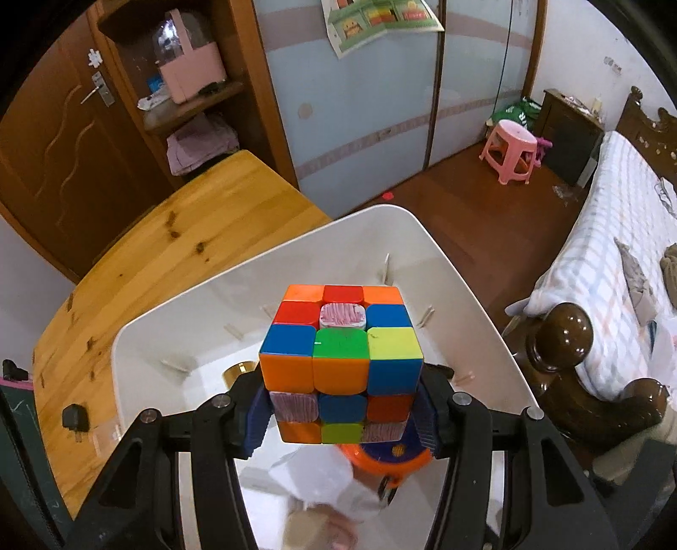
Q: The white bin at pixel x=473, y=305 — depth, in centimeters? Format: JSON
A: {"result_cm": 13.7}
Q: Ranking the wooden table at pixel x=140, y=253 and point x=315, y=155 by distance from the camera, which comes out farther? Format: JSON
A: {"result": "point x=315, y=155"}
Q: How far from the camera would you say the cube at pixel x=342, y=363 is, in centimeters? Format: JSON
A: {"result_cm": 8.2}
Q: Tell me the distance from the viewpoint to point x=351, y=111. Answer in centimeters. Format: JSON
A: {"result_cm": 75.5}
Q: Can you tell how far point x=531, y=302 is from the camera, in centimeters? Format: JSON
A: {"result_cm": 39.1}
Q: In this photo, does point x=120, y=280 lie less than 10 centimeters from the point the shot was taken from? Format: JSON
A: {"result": false}
